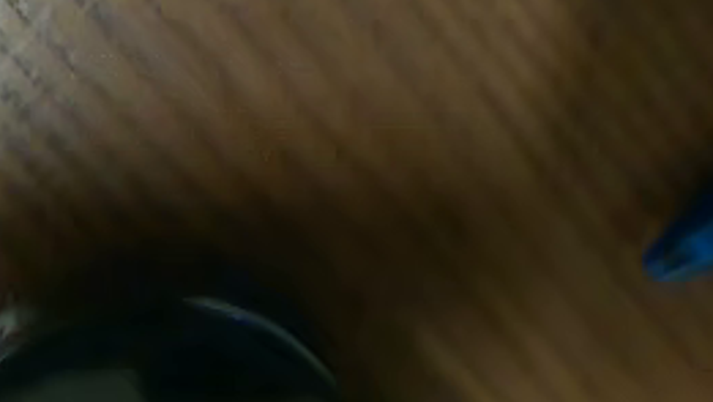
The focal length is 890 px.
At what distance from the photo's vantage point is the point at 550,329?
11.8 cm

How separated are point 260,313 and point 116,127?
0.027m

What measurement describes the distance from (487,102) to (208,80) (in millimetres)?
33

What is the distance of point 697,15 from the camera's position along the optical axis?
0.354 ft

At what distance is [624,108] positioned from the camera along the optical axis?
11.0 centimetres

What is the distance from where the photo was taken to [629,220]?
0.377 feet

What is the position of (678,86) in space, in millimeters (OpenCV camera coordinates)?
(38, -14, 110)

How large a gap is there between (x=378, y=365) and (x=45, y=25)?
0.058m

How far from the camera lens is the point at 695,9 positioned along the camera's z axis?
0.108 m

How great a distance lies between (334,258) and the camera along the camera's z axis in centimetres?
10.9

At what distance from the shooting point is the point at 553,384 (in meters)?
0.121

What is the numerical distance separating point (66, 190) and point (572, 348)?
6.7 centimetres

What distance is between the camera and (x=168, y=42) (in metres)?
0.096

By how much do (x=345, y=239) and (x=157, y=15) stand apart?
3.5 centimetres

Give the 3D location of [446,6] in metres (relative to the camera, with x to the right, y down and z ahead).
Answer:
(0.010, -0.022, 0.102)

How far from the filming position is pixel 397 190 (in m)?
0.108

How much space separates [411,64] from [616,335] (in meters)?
0.046

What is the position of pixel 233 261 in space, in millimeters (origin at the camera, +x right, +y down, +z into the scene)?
(-15, 7, 106)
